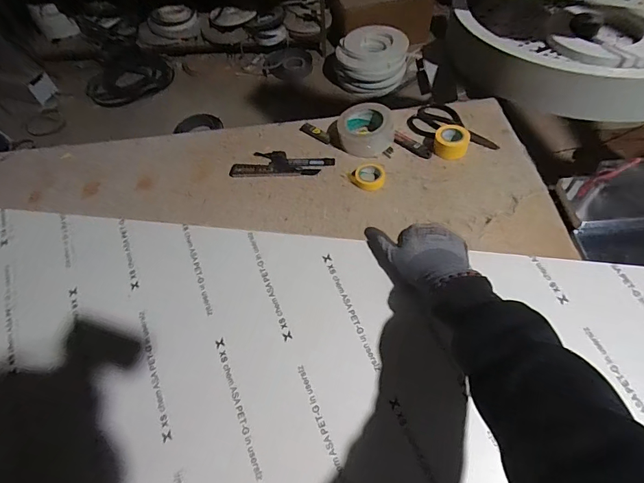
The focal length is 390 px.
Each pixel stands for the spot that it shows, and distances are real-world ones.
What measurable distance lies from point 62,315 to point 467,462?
1.812 feet

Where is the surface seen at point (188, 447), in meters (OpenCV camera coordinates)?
(-0.160, 0.246, 0.466)

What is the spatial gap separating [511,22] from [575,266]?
82.3 cm

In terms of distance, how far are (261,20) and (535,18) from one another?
2.00 metres

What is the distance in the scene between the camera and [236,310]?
0.54 m

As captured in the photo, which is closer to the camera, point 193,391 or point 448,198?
point 193,391

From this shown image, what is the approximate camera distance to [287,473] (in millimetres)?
449

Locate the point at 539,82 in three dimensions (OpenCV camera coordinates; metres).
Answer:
(0.544, -0.397, 0.976)

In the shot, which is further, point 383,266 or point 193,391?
point 383,266

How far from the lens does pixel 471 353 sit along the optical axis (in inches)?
14.06

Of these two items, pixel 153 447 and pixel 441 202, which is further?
pixel 441 202

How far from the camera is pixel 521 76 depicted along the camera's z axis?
38.44 inches

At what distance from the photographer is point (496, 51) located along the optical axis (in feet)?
3.11

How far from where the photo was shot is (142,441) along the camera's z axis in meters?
0.47

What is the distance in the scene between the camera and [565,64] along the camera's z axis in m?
0.92

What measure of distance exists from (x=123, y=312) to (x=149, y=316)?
0.04 meters

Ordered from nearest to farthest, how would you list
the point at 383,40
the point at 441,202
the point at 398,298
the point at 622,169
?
the point at 398,298 < the point at 441,202 < the point at 622,169 < the point at 383,40

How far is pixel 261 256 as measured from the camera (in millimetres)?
566

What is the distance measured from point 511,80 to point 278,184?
684mm

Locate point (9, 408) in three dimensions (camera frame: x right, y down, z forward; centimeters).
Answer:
(-39.0, 20.9, 48.7)

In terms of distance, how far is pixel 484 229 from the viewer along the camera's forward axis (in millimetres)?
669

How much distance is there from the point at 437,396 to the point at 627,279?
307 mm

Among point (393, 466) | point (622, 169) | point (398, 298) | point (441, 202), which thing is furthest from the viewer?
point (622, 169)
